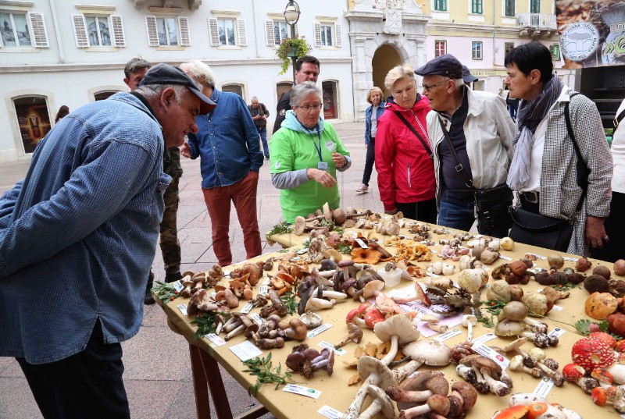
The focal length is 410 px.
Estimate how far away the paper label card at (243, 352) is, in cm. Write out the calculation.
Edges: (228, 347), (262, 352)
True span: about 13.2 cm
Span in pixels = sqrt((262 - 228)^2 + (352 - 347)^2) = 34 px
Depth = focal length * true span / span in pixels = 410 * 13.2 / 34 = 159.2 cm
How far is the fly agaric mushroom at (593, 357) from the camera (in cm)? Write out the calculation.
Edges: (571, 355), (614, 355)
True span: about 13.5 cm
Span in pixels = 614 - 571 = 43 px
Depth = focal length * true span / span in pixels = 410 * 13.5 / 43 = 128.7 cm
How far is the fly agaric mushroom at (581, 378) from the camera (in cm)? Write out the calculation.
Edges: (564, 366), (597, 386)
True span: about 12.0 cm
Span in pixels = sqrt((597 - 564)^2 + (386 - 366)^2) = 39 px
Depth = focal length * true span / span in pixels = 410 * 12.0 / 39 = 126.2 cm
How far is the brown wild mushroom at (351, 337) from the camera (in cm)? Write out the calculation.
Edges: (353, 323), (337, 348)
True span: about 11.3 cm
Span in pixels = sqrt((353 - 337)^2 + (348 - 323)^2) = 30 px
Depth = focal length * true span / span in pixels = 410 * 11.3 / 30 = 154.4 cm
